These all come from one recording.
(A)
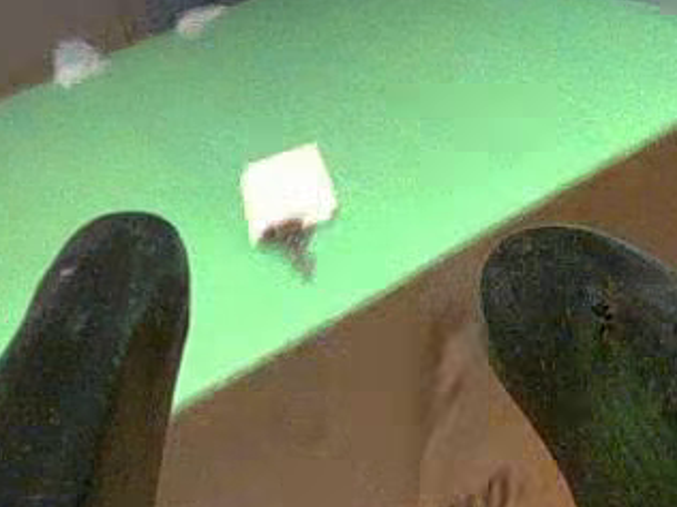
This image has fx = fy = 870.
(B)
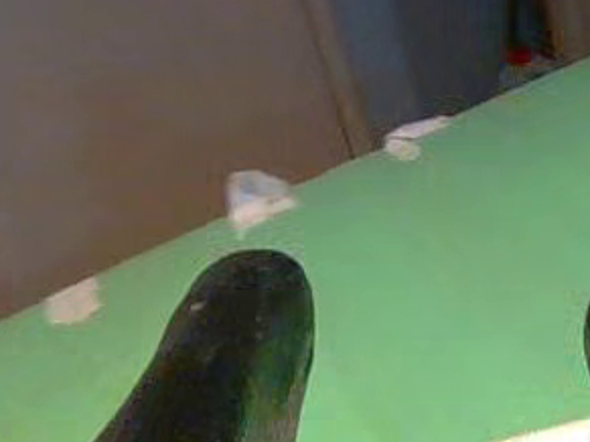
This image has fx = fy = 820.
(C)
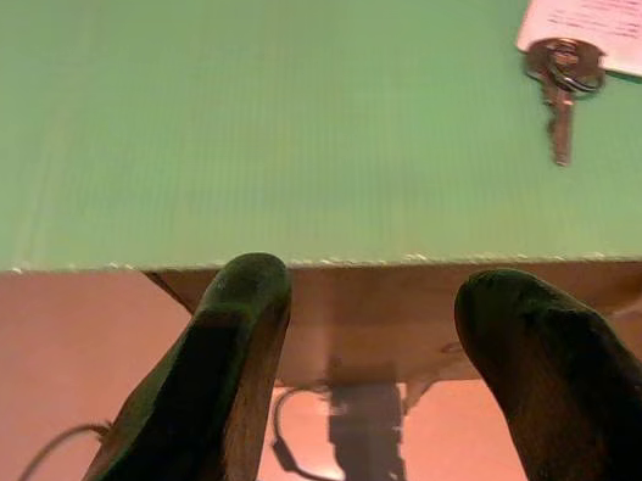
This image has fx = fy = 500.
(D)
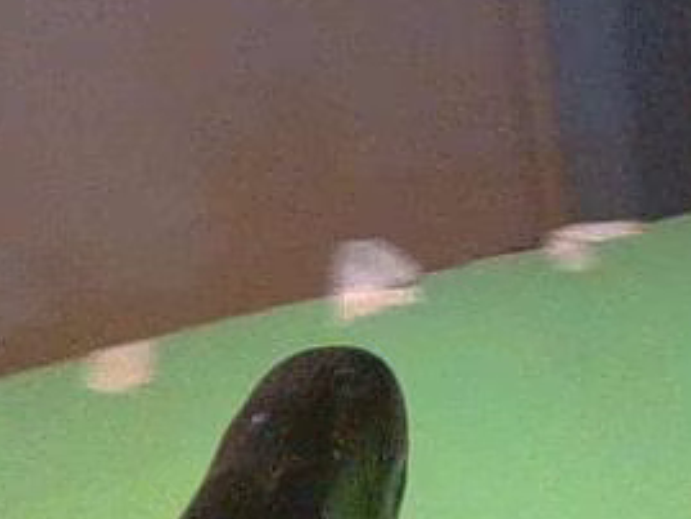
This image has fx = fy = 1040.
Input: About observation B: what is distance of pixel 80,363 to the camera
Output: 52.0 cm.
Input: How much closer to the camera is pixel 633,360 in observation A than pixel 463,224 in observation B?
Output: 44.7 cm.
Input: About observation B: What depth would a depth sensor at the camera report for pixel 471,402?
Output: 38.4 cm.
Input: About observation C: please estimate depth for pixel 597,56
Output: 17.6 cm.
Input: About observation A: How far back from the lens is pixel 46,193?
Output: 56.5 cm.
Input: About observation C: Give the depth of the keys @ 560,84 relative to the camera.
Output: 17.4 cm.
